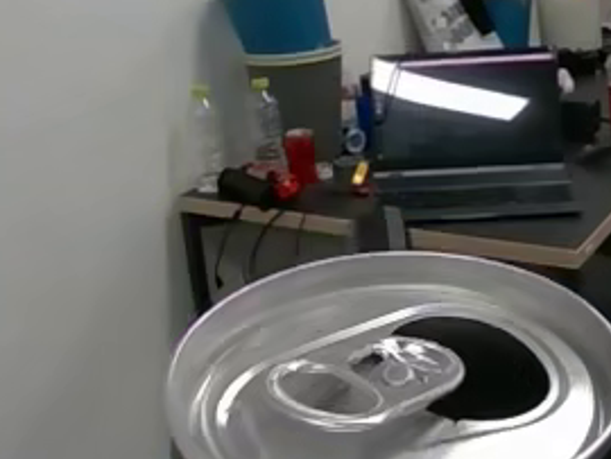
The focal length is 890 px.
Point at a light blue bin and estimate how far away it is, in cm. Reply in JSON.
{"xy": [279, 10], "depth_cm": 169.8}
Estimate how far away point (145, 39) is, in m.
1.591
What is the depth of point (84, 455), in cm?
156.3
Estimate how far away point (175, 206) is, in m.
1.696
